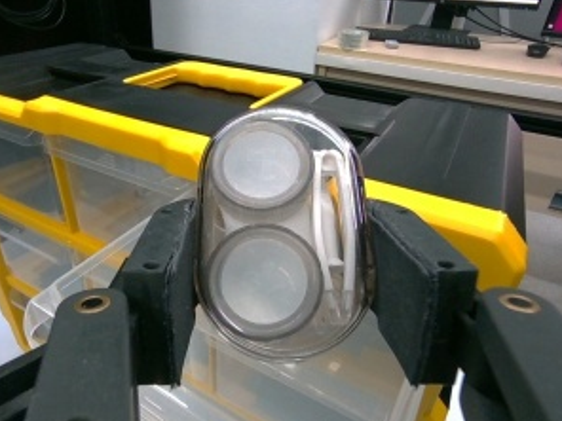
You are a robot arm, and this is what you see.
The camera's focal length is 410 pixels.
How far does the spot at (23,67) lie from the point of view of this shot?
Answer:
Approximately 291 millimeters.
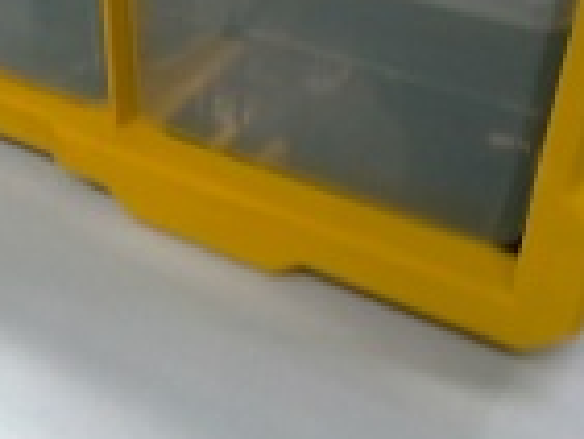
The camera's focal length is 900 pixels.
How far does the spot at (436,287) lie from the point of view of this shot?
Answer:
Approximately 222 millimeters.
